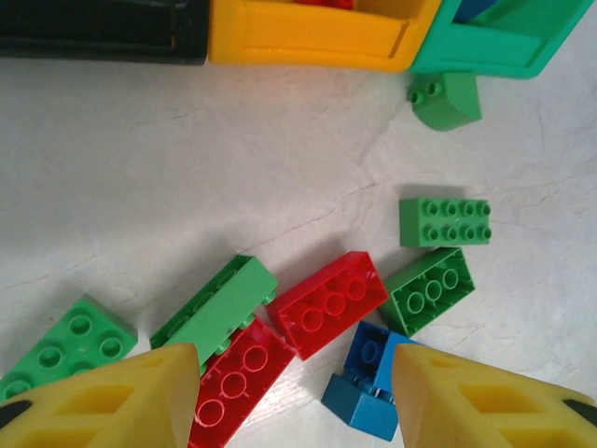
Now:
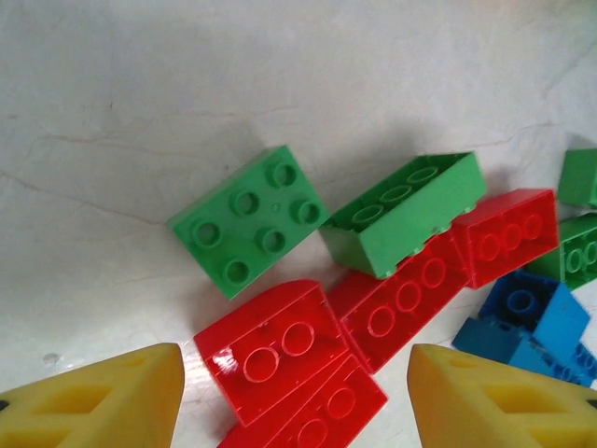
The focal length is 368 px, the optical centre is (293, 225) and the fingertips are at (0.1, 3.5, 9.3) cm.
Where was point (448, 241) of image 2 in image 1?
[261, 328]
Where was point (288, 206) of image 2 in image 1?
[94, 345]
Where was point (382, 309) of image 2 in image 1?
[209, 402]
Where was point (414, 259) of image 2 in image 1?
[228, 353]
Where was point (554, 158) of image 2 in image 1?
[387, 210]
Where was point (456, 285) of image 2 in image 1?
[282, 362]
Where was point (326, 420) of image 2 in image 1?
out of view
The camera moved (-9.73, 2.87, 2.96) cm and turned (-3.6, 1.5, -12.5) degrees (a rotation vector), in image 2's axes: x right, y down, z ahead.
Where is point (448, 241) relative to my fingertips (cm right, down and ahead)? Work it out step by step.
In image 1: (261, 328)
Lens distortion: small
Without the rotation = (261, 328) rotated by (3.6, -1.5, 12.5) degrees = (233, 294)
Disparity in x = 233 - 448 = -215 px
Pixels from centre = 233 - 293 = -60 px
Depth = (focal length × move right - pixels from centre × move ahead) / disparity = (368 × (-9.73) - (-60) × 2.96) / (-215) = (-3580.64 - (-177.6)) / (-215) = -3403.04 / (-215) = 15.8 cm
Right of the camera = (x - centre x) × depth / focal length = (448 - 293) × 15.8 / 368 = 6.7 cm
Down from the camera = (y - centre y) × depth / focal length = (241 - 225) × 15.8 / 368 = 0.7 cm
From the fingertips = (right, down, depth) - fingertips = (6.7, 0.7, 15.8) - (0.1, 3.5, 9.3) = (6.6, -2.8, 6.5) cm
Between the fingers? no
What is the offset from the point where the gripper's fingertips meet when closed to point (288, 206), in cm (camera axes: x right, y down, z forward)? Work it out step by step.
In image 1: (94, 345)
Lens distortion: small
Without the rotation = (94, 345) rotated by (3.6, -1.5, 12.5) degrees = (66, 275)
Disparity in x = 66 - 288 = -222 px
Pixels from centre = 66 - 293 = -227 px
Depth = (focal length × move right - pixels from centre × move ahead) / disparity = (368 × (-9.73) - (-227) × 2.96) / (-222) = (-3580.64 - (-671.92)) / (-222) = -2908.72 / (-222) = 13.1 cm
Right of the camera = (x - centre x) × depth / focal length = (288 - 293) × 13.1 / 368 = -0.2 cm
Down from the camera = (y - centre y) × depth / focal length = (206 - 225) × 13.1 / 368 = -0.7 cm
From the fingertips = (right, down, depth) - fingertips = (-0.2, -0.7, 13.1) - (0.1, 3.5, 9.3) = (-0.3, -4.2, 3.8) cm
Between the fingers? no
